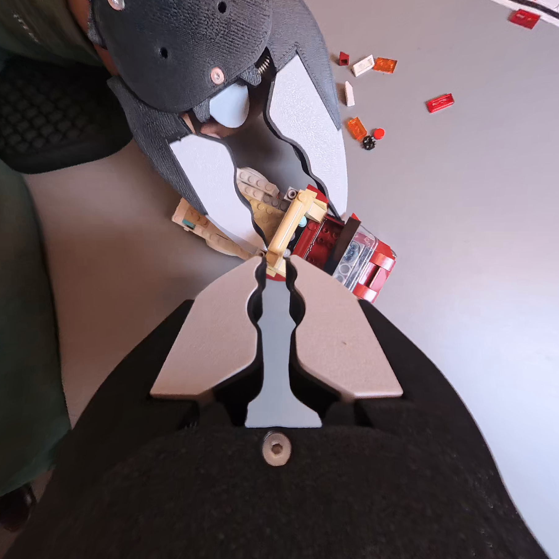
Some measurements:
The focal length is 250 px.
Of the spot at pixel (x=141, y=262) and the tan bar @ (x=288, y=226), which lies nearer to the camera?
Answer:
The tan bar @ (x=288, y=226) is closer to the camera.
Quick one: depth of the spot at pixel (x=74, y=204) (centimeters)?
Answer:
I'd estimate 26.3 cm.
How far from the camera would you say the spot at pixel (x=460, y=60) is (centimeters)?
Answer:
18.8 cm or so.
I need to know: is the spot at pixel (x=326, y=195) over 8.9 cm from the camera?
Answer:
Yes
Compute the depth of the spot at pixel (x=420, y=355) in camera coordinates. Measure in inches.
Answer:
It's 2.9 in away.
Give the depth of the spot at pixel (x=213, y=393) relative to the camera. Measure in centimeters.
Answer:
I'd estimate 6.4 cm.
